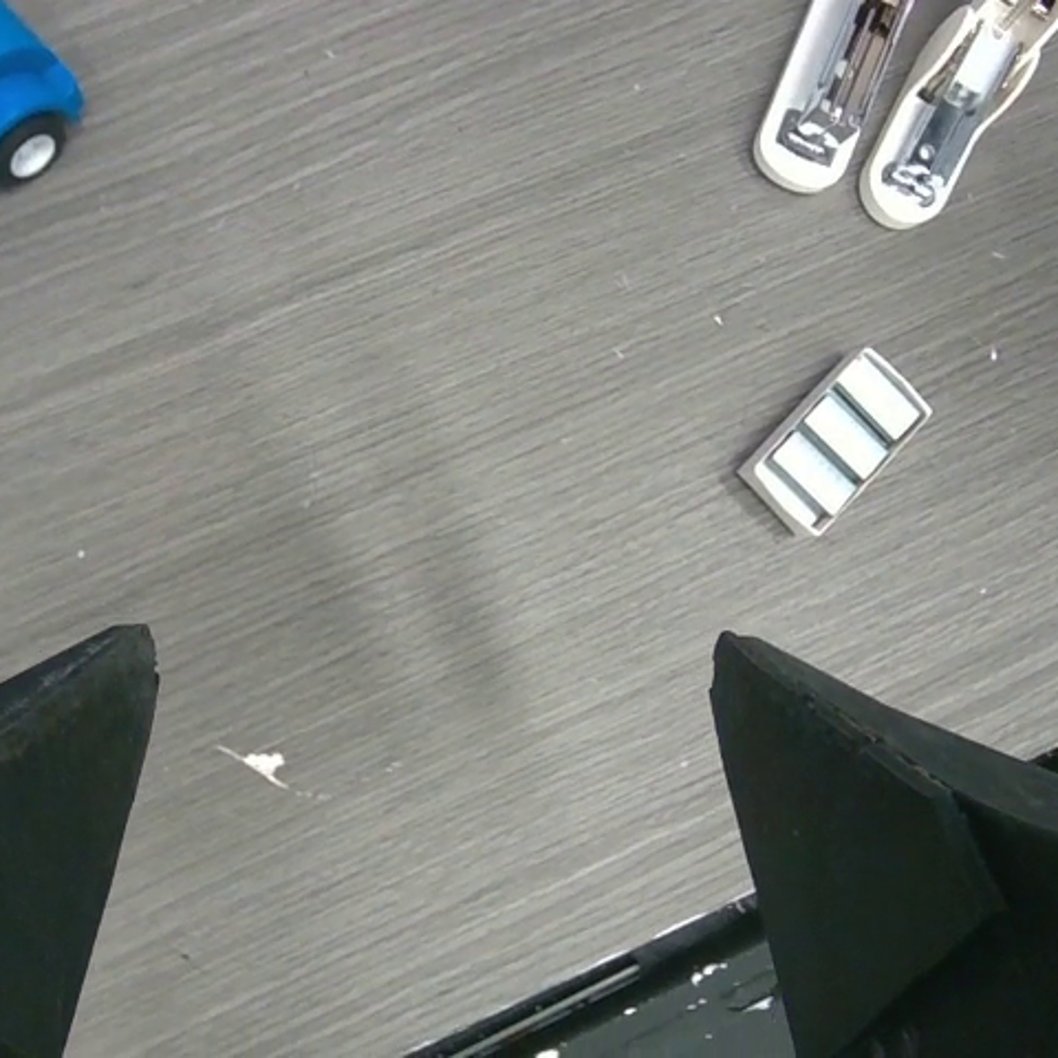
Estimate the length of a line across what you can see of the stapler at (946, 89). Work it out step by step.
Physical size ≈ 3.1 cm
Endpoints: (912, 66), (994, 122)
Size in the image = √((994 − 912)² + (122 − 66)²) = 99 px
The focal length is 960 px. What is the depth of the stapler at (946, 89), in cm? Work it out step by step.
Depth = focal length × physical size ÷ size in the image = 960 × 3.1 ÷ 99 = 30.1 cm
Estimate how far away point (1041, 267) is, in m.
0.31
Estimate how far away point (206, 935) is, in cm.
28.1
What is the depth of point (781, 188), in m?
0.30
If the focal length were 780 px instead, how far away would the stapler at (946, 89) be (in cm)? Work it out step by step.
Depth = focal length × physical size ÷ size in the image = 780 × 3.1 ÷ 99 = 24.4 cm
